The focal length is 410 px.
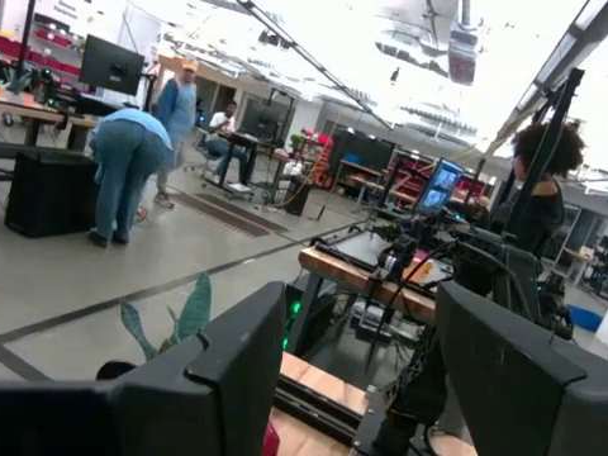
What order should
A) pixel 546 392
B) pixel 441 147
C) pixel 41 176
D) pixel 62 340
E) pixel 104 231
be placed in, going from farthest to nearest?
pixel 441 147
pixel 104 231
pixel 41 176
pixel 62 340
pixel 546 392

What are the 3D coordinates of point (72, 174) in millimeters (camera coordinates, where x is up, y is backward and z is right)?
(403, -3170, -1725)

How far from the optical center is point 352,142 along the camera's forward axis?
18.031 ft

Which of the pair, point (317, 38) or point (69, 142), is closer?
point (69, 142)

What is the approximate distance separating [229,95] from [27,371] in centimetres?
455.0

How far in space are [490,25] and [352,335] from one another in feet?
10.841

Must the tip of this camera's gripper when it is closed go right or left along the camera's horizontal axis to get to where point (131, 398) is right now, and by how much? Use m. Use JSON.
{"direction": "left", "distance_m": 0.033}

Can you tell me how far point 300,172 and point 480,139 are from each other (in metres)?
2.366

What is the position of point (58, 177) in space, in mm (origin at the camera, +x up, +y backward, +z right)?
(361, -3065, -1766)

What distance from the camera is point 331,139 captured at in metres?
5.490

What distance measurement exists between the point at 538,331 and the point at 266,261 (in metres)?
4.075

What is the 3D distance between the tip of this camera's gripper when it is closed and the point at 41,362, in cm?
221.7

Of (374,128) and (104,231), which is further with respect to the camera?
(374,128)

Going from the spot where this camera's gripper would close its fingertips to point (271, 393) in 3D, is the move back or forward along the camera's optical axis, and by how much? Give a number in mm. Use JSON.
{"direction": "back", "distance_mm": 19}

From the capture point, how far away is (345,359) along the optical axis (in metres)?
2.530

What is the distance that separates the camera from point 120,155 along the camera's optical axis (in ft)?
10.081

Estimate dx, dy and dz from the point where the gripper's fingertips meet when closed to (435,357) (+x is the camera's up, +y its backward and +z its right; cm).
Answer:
(-18.3, -51.8, 18.8)

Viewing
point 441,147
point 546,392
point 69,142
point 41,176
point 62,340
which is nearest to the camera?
point 546,392

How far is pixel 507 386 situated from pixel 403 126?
5.522 meters

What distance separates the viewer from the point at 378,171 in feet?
17.931

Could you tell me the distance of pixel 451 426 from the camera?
28.02 inches

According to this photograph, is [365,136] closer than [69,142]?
No

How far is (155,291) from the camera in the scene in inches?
112.11

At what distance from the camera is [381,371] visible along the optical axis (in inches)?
98.72

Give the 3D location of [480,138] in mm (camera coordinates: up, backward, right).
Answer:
(1119, -4994, 2215)

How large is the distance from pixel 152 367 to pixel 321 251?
6.234ft

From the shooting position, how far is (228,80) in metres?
5.604
